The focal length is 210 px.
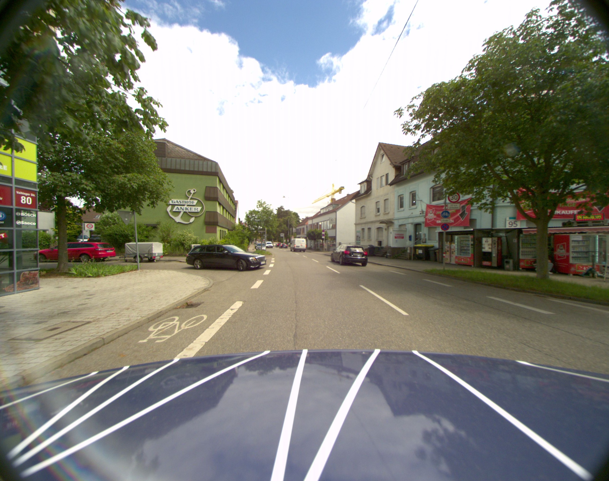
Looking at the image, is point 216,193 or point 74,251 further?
point 216,193

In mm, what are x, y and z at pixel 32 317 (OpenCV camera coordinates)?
(-6641, 1811, 5193)

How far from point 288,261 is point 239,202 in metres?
44.1

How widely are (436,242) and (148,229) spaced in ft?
89.0

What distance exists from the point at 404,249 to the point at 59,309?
21.3 m

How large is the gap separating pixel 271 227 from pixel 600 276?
2586cm

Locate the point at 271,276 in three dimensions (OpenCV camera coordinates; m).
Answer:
(-1.71, 1.64, 10.52)

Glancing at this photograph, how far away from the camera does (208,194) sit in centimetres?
2443

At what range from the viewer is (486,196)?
1157cm

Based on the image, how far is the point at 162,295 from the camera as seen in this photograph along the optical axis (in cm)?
725

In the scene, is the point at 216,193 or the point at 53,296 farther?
the point at 216,193

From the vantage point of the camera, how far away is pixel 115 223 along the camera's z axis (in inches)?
807

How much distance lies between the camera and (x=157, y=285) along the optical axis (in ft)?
28.8

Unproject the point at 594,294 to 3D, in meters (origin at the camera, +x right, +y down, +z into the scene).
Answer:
(8.82, 1.57, 6.53)

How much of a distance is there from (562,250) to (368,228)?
18232 millimetres

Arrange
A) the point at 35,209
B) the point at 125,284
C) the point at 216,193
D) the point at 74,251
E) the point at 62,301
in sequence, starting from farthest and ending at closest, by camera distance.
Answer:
the point at 216,193 → the point at 74,251 → the point at 125,284 → the point at 35,209 → the point at 62,301

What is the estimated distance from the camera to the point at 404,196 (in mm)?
21021

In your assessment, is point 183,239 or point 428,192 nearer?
point 428,192

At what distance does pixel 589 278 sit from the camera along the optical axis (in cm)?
979

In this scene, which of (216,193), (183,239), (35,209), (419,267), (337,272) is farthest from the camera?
(216,193)

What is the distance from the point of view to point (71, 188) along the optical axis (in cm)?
905

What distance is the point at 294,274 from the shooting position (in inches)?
432

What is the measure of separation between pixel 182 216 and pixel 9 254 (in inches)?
731
